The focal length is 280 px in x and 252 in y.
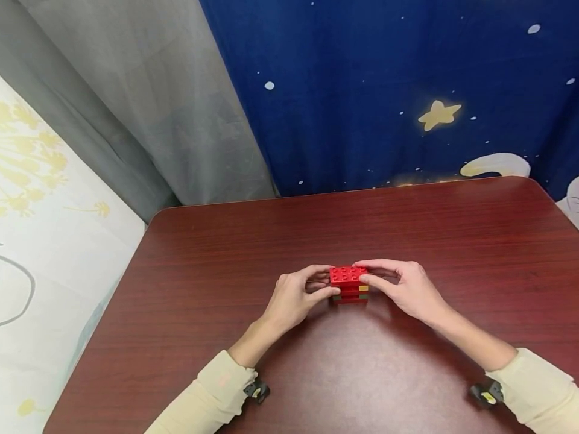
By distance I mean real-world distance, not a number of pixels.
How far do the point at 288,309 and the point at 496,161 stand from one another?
1.987 ft

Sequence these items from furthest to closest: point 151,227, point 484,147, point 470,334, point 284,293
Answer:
point 151,227 > point 484,147 > point 284,293 > point 470,334

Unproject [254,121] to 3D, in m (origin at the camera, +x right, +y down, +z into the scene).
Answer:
(-0.073, -0.222, 0.597)

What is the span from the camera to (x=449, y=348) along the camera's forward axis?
0.462 metres

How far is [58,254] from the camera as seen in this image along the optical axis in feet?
1.888

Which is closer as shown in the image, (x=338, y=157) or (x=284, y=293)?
(x=284, y=293)

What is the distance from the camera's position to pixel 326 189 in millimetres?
764

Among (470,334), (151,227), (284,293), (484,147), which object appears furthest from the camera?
(151,227)

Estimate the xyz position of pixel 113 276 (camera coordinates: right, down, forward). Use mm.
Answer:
(-413, 154, 669)

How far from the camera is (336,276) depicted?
0.481 m

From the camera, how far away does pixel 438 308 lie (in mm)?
398

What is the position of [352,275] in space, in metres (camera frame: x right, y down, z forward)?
(0.105, 0.109, 0.479)

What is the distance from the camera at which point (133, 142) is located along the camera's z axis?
796 millimetres

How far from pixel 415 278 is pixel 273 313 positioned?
0.223 meters

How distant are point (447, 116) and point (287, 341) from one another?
580mm

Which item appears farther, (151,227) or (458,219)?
(151,227)

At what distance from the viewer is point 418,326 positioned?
49.3 centimetres

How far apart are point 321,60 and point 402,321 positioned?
52.9 cm

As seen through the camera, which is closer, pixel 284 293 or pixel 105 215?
pixel 284 293

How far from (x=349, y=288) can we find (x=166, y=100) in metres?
0.545

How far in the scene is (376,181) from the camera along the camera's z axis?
2.406 ft

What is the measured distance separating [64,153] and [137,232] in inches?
10.71

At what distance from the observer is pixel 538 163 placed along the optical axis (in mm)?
640
